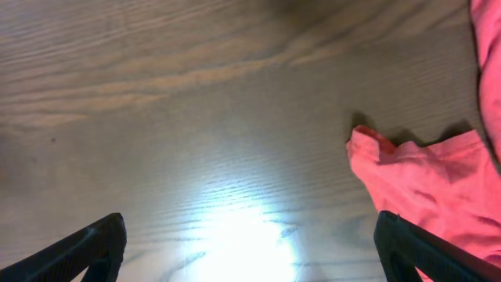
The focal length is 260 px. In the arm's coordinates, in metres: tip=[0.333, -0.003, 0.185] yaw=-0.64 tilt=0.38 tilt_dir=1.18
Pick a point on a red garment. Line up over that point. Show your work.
Red garment: at (434, 183)
Spot straight below the gripper: (265, 160)
Error right in the picture ≈ 0.162 m
Error up in the picture ≈ -0.014 m
Picture right, in the arm's axes = (cos(yaw), sin(yaw)) = (cos(-0.64), sin(-0.64)) = (0.802, -0.597)
Picture up, in the arm's axes = (-sin(yaw), cos(yaw)) = (0.597, 0.802)
Move = error right * picture right + error up * picture up = 0.162 * (0.802, -0.597) + (-0.014) * (0.597, 0.802) = (0.122, -0.108) m
New position = tip + move = (0.333, -0.003) + (0.122, -0.108) = (0.455, -0.111) m
Length of the move = sqrt(0.122^2 + (-0.108)^2) = 0.163 m
Lined up before moving (within 0.02 m)? 0.163 >= 0.02, so no
